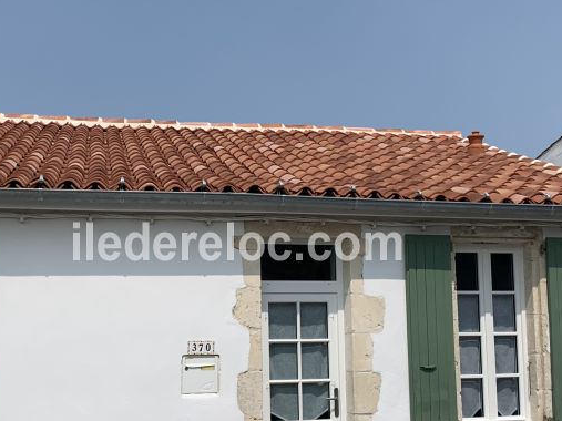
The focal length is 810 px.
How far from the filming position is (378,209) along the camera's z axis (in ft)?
21.4

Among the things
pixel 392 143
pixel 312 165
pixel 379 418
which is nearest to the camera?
pixel 379 418

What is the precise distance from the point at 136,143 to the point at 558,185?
4116mm

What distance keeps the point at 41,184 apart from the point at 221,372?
6.44ft

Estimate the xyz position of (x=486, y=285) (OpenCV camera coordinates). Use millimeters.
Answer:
(1772, 654, 7089)

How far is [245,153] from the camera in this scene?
8.12 metres

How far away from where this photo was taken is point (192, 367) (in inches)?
241

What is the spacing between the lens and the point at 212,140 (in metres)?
8.87

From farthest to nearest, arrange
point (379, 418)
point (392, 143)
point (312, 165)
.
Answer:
point (392, 143), point (312, 165), point (379, 418)

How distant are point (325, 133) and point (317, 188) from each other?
3.42 metres

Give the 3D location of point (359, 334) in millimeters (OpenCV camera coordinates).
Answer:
(629, 998, 6505)

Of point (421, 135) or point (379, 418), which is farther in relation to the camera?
point (421, 135)

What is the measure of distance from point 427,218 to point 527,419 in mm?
1964

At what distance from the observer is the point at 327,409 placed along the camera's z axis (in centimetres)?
661

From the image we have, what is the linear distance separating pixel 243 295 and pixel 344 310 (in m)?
0.91

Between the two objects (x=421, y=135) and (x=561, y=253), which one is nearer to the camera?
(x=561, y=253)

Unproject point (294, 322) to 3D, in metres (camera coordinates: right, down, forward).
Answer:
(0.11, 0.93, 6.66)

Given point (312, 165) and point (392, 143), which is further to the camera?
point (392, 143)

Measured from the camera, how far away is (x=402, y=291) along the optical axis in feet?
21.9

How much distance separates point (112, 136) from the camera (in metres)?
8.79

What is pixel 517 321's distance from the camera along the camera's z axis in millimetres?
7138

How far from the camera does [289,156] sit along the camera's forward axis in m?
8.15

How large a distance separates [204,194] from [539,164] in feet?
13.1
